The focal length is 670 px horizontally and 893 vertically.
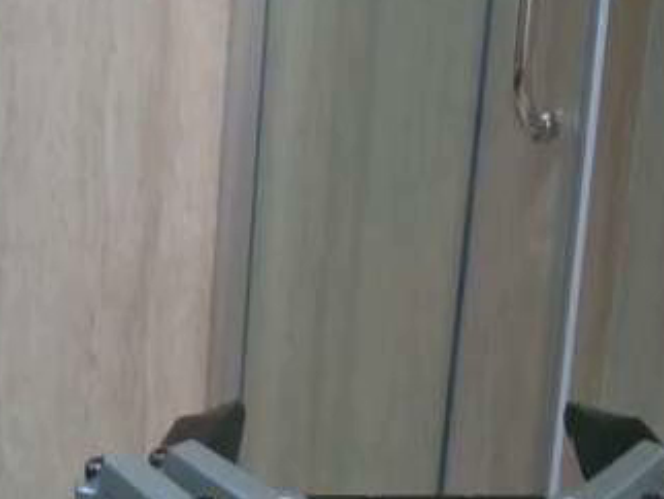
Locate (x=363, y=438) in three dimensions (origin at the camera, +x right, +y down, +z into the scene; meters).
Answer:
(0.030, 0.130, 0.631)

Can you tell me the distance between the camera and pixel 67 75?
704 mm

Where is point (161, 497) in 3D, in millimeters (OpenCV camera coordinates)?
(-33, 36, 133)

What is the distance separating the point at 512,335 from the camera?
0.48 m

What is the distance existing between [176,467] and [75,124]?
63.2 centimetres

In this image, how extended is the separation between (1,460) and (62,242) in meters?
0.18

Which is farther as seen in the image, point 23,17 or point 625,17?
point 625,17

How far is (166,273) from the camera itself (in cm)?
79.9

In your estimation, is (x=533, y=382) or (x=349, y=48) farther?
(x=349, y=48)

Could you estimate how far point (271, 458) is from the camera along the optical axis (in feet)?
2.54

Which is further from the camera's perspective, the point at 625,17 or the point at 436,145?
the point at 625,17

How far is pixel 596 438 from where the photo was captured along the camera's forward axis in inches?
6.70

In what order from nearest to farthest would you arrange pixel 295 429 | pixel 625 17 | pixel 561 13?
pixel 561 13
pixel 295 429
pixel 625 17

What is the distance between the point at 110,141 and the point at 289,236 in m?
0.21

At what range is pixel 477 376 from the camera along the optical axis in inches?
19.97

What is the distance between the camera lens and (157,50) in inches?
29.47

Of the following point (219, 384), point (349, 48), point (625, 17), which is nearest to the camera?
point (349, 48)

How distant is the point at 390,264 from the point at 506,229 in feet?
0.46

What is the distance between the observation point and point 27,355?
0.73 metres

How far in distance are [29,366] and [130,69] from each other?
0.857 feet

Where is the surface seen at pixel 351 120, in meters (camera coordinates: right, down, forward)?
(0.019, -0.096, 0.656)

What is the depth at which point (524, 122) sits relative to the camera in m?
0.46

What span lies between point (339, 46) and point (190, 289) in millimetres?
295
